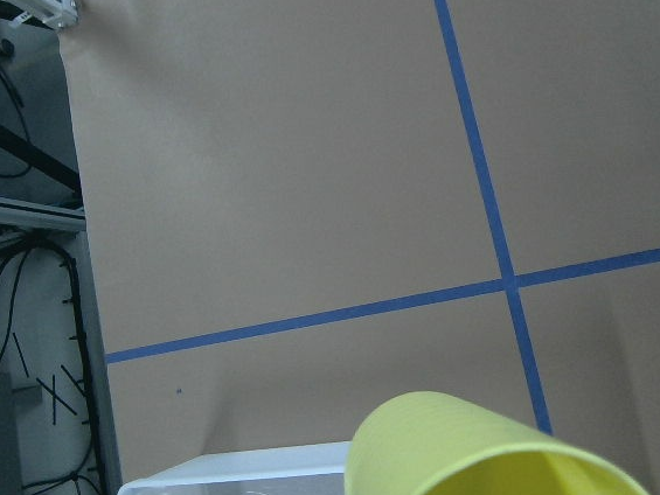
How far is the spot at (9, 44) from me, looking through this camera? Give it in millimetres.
1670 mm
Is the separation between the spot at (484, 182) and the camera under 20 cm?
no
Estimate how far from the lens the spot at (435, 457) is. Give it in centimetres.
15.5 cm
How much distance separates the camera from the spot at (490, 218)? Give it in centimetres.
44.4 cm
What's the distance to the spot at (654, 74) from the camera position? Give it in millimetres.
416 mm
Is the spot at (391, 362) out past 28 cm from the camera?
yes
